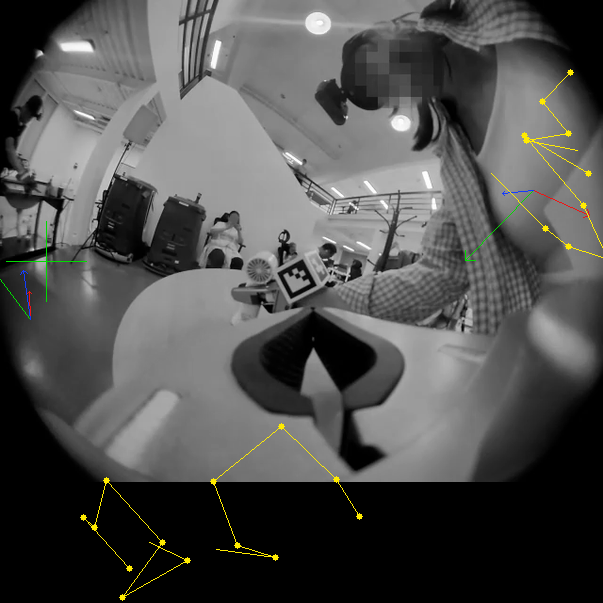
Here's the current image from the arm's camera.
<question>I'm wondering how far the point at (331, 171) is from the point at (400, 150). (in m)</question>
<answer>I'd say 3.11 meters.</answer>
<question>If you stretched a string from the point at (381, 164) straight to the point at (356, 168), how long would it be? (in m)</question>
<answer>Best guess: 1.02 meters.</answer>
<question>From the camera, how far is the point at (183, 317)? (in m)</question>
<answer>Close to 0.23 meters.</answer>
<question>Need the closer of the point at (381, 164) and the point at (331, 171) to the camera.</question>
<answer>It's the point at (381, 164).</answer>
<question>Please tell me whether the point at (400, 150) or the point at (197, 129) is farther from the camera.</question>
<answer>That's the point at (400, 150).</answer>
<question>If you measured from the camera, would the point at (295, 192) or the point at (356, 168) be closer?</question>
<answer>The point at (295, 192) is nearer the lens.</answer>
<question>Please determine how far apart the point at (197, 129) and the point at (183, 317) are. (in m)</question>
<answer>3.00 meters or so.</answer>
